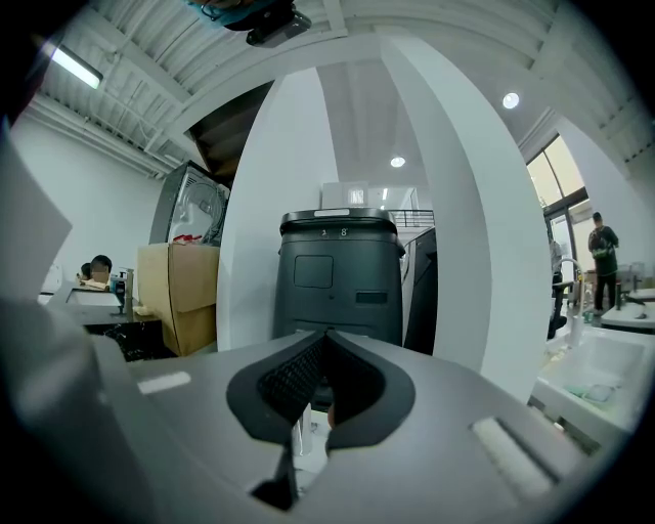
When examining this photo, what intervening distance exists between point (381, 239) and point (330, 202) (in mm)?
1297

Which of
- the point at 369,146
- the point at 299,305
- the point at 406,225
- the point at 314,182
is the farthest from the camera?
the point at 406,225

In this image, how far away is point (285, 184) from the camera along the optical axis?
3.291ft

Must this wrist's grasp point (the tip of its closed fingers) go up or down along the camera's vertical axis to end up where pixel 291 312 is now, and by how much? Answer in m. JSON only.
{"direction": "down", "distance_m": 0.171}

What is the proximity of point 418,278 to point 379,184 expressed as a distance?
5.911m

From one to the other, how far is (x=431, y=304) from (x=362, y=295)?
1.329 ft

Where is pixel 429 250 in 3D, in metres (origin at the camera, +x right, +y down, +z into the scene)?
(0.514, -0.035, 0.702)

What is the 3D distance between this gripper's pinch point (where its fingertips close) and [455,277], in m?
0.392

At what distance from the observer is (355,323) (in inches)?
21.17

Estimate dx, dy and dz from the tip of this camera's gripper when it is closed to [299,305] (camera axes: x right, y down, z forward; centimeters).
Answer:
(-10.4, 13.7, 48.5)

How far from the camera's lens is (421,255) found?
0.779 meters

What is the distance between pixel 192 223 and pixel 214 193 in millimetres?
401

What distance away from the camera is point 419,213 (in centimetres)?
504.0

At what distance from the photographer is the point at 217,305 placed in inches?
23.49

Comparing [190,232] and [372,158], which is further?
[372,158]

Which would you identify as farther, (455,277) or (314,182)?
(314,182)

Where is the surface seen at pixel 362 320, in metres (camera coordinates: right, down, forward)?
(0.129, 0.233, 0.536)

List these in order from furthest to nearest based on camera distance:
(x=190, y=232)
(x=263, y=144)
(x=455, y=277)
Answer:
(x=190, y=232) → (x=263, y=144) → (x=455, y=277)

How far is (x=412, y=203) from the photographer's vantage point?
16.872 ft

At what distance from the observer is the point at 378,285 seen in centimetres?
55.4

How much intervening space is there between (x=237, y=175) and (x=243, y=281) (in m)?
0.535

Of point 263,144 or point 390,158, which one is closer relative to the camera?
point 263,144

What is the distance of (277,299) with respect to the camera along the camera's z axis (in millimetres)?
652

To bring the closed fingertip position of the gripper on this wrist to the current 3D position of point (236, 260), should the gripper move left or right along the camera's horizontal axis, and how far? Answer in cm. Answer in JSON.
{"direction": "left", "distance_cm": 39.2}

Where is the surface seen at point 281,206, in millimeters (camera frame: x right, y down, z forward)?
(-303, -340, 984)

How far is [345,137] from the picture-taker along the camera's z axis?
416.8cm

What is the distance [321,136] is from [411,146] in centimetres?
412.9
